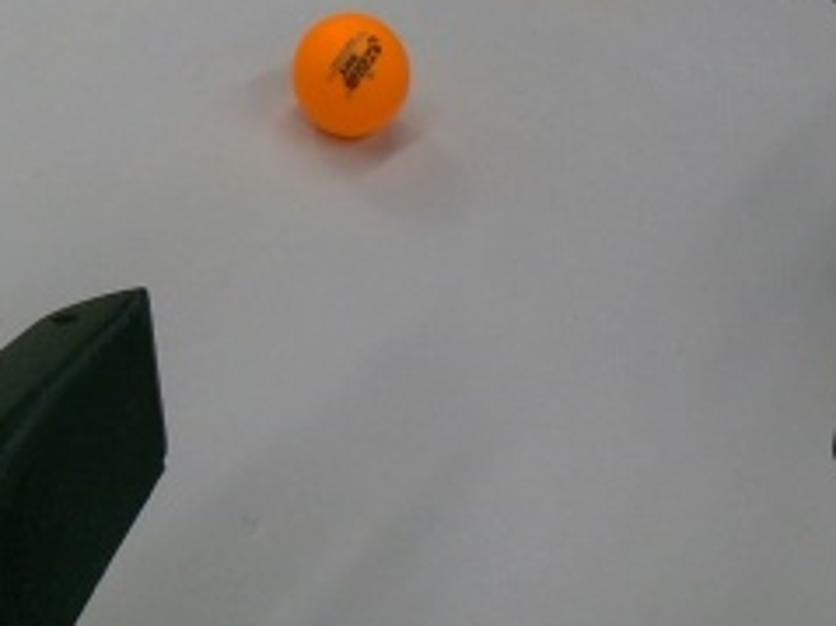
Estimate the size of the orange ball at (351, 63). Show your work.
Physical span ~ 3.9 cm
Opposite edges: (351, 15), (351, 138)
Apparent span = 138 - 15 = 123 px
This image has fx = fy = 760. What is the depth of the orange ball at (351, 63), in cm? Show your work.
Depth = focal length * physical span / apparent span = 760 * 3.9 / 123 = 24.1 cm
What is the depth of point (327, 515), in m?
0.19
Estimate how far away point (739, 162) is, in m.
0.30
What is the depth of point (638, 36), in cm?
34.3
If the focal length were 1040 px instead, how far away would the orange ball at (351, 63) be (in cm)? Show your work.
Depth = focal length * physical span / apparent span = 1040 * 3.9 / 123 = 33.0 cm
